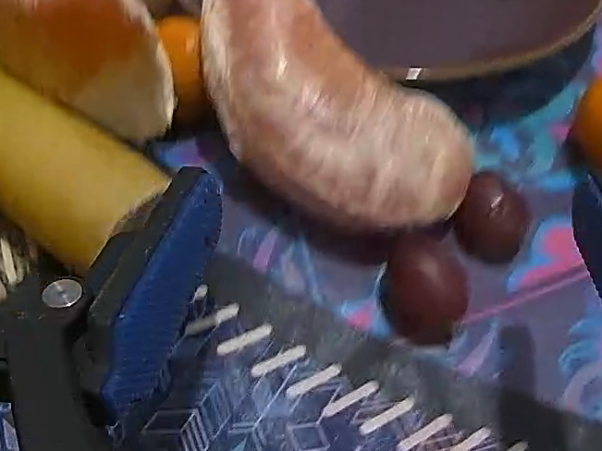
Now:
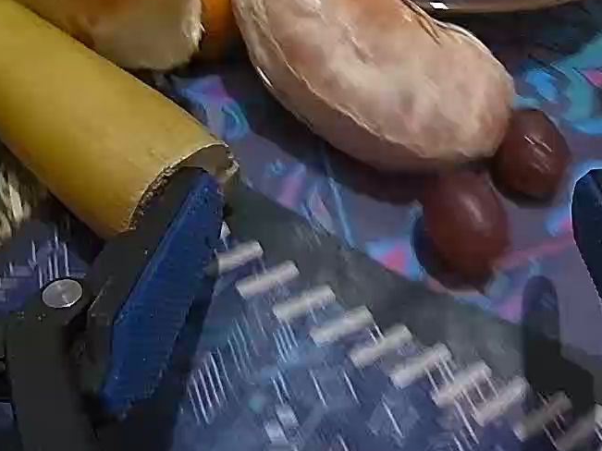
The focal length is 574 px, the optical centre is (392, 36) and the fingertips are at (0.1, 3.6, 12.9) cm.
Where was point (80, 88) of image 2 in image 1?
[64, 149]
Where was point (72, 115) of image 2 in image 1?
[58, 173]
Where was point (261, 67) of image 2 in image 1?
[231, 137]
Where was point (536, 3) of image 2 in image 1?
[500, 65]
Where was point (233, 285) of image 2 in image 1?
[212, 344]
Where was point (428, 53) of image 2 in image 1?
[390, 123]
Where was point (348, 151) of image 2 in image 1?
[316, 218]
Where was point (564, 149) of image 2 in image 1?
[523, 209]
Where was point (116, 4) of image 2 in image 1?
[94, 77]
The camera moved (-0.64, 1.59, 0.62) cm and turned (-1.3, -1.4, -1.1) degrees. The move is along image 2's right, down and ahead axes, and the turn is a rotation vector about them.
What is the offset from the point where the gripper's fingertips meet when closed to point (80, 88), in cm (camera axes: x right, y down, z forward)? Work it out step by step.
Match in image 1: (64, 149)
Lens distortion: too large to triangulate
Depth by eye: about 12.3 cm
Right of the camera: about -7.5 cm
Down from the camera: about 1.2 cm
Offset = (right, down, depth) - fingertips = (-7.5, 1.2, 12.3) - (0.1, 3.6, 12.9) = (-7.6, -2.4, -0.6) cm
Is that point where the fingertips would close? no
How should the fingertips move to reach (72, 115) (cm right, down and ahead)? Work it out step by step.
Match in image 1: (58, 173)
Lens distortion: too large to triangulate
Depth by eye: about 11.8 cm
Right of the camera: about -7.5 cm
Down from the camera: about 1.8 cm
Offset = (right, down, depth) - fingertips = (-7.5, 1.8, 11.8) - (0.1, 3.6, 12.9) = (-7.6, -1.8, -1.1) cm
Is that point where the fingertips would close? no
